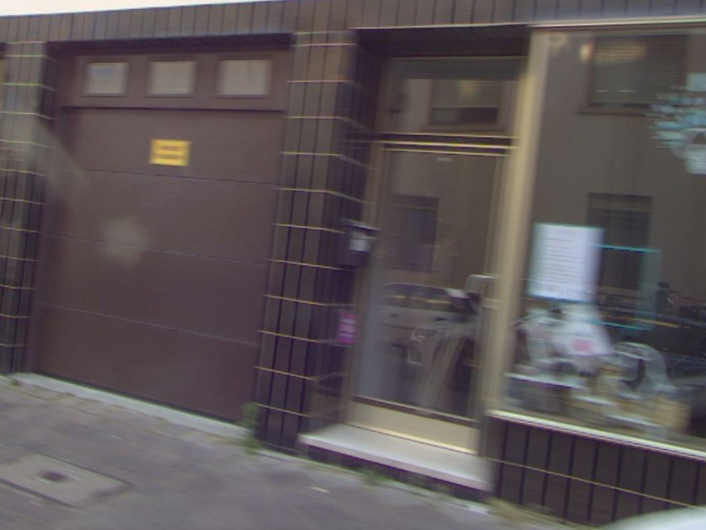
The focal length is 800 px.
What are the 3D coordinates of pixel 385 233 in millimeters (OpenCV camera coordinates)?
(246, -259, 6928)

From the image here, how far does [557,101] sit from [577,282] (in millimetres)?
4086

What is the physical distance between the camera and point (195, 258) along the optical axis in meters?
6.29

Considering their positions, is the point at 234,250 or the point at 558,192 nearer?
the point at 234,250

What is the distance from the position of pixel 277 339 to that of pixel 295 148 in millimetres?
1319

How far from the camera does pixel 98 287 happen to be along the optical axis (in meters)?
6.68

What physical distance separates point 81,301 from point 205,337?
1.32 meters

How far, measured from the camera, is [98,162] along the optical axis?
6718 millimetres

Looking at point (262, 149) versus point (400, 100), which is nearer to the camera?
point (262, 149)

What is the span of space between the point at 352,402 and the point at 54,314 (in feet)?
9.09

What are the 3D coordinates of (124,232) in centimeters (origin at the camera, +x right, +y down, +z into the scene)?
(-195, -26, 659)

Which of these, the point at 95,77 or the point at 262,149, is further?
the point at 95,77

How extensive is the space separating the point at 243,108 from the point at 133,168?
1.18 meters

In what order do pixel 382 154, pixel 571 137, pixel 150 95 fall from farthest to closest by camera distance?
pixel 571 137 > pixel 150 95 > pixel 382 154

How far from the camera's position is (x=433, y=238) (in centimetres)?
797

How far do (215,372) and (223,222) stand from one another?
3.73ft

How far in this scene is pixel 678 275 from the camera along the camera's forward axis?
4926 mm

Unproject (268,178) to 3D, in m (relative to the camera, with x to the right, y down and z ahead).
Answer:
(-0.67, -0.64, 6.13)

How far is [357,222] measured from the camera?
6.05 m

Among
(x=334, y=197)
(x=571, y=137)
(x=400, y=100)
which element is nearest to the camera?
(x=334, y=197)

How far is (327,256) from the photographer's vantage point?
5.64 metres

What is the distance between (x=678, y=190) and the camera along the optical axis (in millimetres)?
5315

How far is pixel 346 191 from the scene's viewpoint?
5.79 meters
